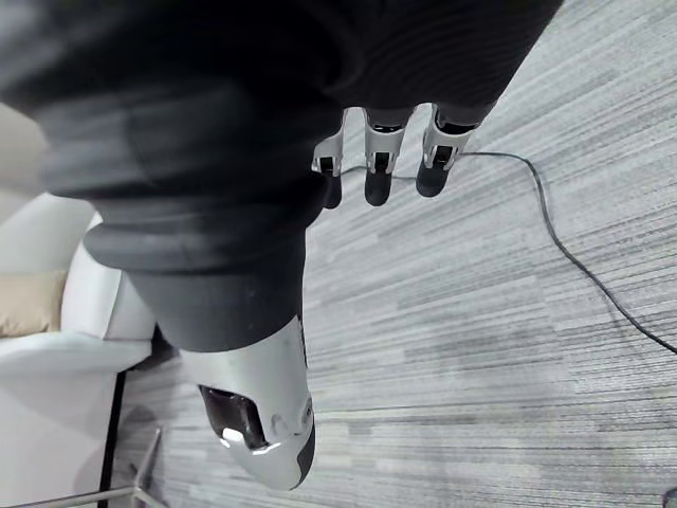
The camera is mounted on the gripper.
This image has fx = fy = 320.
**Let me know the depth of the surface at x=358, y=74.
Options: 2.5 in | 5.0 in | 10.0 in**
2.5 in

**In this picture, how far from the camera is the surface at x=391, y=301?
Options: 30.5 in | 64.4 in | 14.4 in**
30.5 in

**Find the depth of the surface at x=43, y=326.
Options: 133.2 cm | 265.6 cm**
133.2 cm

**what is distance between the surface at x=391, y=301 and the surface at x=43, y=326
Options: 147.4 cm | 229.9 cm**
147.4 cm

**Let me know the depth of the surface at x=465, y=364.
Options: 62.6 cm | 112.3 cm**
62.6 cm

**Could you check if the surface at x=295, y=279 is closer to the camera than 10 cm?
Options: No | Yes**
Yes

